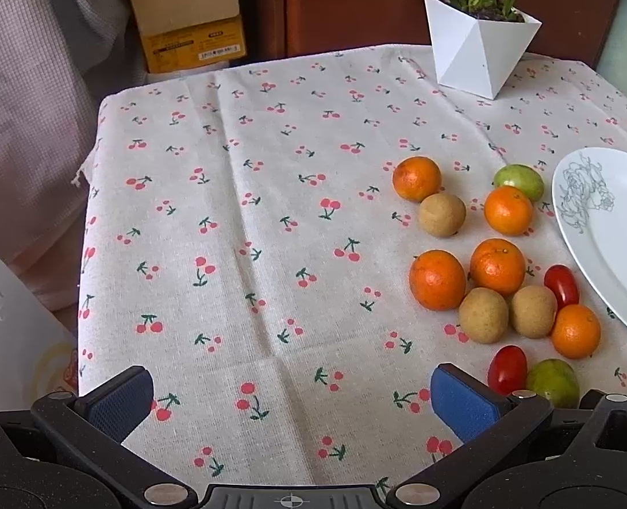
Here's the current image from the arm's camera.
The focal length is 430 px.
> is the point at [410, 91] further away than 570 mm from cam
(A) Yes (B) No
B
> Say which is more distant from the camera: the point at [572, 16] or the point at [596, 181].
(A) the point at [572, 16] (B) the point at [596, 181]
A
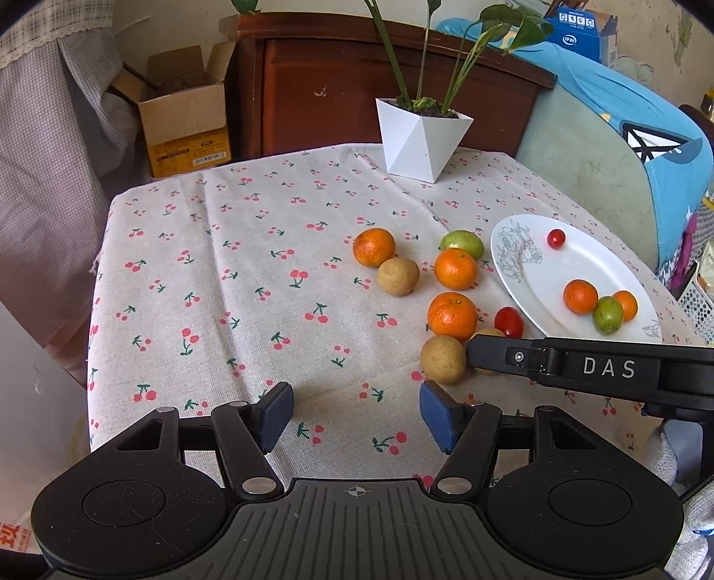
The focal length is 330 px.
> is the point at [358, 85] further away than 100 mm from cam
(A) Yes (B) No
A
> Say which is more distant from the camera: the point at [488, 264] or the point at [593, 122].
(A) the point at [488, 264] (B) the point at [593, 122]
B
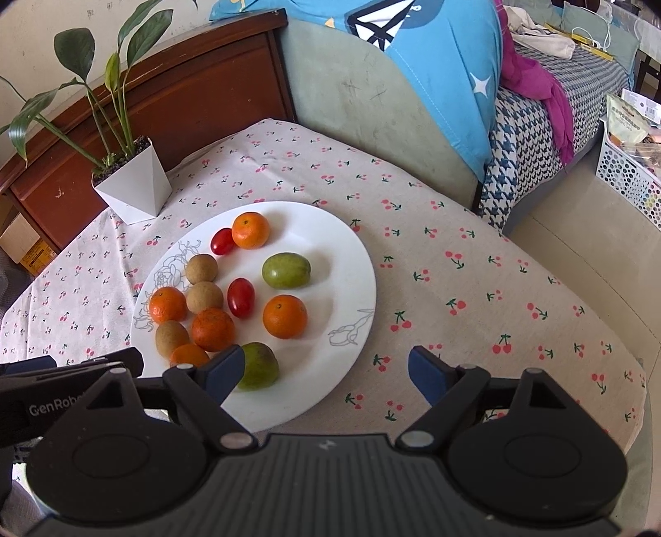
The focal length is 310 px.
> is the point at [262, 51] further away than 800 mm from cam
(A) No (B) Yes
A
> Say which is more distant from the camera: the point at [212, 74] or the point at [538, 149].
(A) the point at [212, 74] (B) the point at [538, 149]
B
